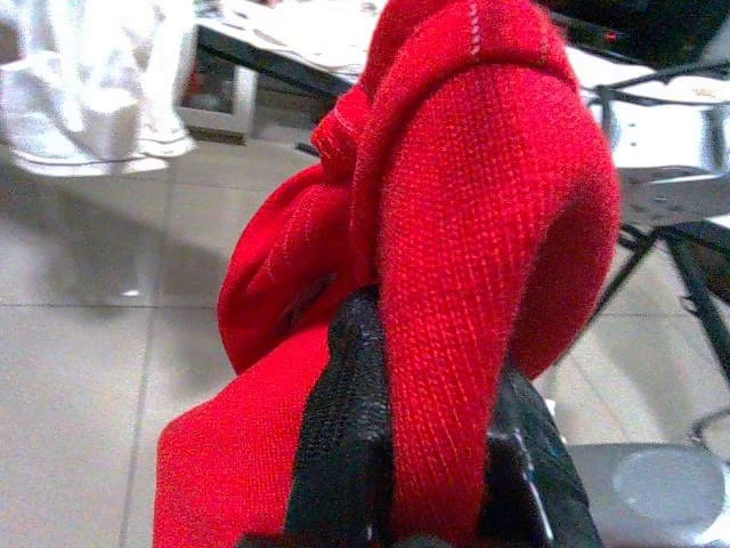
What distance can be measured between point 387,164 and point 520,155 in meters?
0.019

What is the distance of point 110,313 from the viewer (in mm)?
976

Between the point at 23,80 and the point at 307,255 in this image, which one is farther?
the point at 23,80

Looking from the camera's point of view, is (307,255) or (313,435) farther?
(307,255)

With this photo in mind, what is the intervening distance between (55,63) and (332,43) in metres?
0.247

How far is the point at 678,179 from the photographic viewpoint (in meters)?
0.227

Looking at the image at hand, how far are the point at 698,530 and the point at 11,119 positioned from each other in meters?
0.597

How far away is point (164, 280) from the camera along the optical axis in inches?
42.67

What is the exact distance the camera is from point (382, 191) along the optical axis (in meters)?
0.068

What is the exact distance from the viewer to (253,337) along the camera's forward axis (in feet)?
0.516

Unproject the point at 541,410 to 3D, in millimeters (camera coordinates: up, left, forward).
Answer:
(-19, -24, 66)

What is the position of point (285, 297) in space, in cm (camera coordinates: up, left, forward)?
(-0.7, 2.5, 14.0)

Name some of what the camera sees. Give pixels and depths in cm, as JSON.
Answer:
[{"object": "red cloth", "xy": [456, 228], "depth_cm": 5.8}]

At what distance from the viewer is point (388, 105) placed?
2.55 inches

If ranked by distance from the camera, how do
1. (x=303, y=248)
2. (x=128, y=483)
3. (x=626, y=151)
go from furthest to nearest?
(x=128, y=483), (x=626, y=151), (x=303, y=248)

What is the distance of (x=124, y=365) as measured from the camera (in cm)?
90.1

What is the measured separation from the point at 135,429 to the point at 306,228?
2.842 ft

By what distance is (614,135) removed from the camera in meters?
0.226
